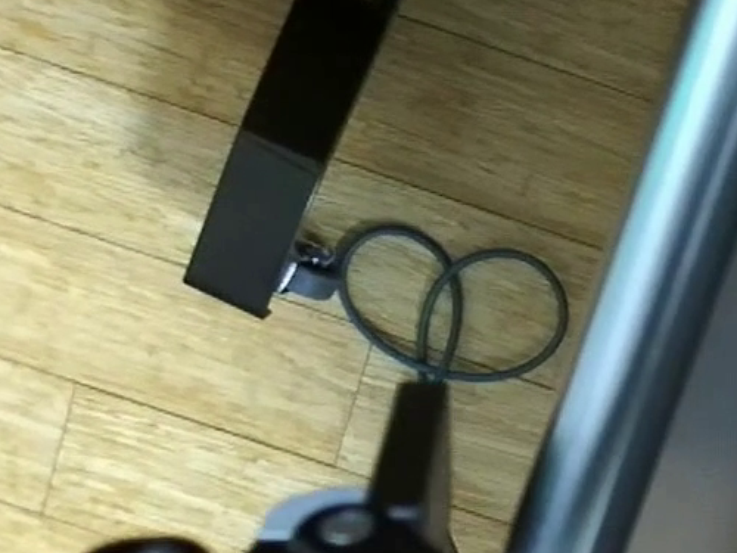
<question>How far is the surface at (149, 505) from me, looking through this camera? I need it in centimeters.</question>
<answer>105.5</answer>
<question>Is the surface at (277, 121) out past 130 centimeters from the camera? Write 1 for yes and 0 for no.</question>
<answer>0</answer>
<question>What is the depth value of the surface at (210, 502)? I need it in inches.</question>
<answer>41.1</answer>
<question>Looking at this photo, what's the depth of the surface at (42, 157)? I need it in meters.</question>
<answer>1.023</answer>
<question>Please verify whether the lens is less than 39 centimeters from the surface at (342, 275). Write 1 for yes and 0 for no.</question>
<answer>0</answer>
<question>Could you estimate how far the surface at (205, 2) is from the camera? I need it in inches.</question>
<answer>38.6</answer>
